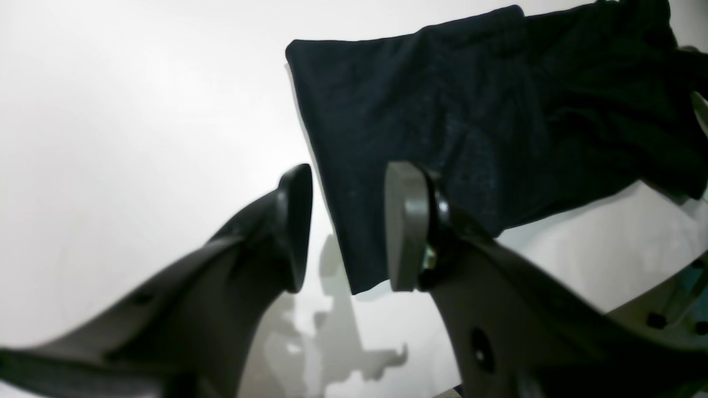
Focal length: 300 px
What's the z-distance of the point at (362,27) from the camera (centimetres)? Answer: Close to 26.9 cm.
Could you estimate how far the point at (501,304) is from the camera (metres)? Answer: Its depth is about 0.064 m.
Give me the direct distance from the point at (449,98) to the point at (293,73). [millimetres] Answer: ~134 mm
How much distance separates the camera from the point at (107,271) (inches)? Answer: Its depth is about 8.4 in.
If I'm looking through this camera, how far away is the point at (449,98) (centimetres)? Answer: Close to 26.2 cm.
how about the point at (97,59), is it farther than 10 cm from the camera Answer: yep
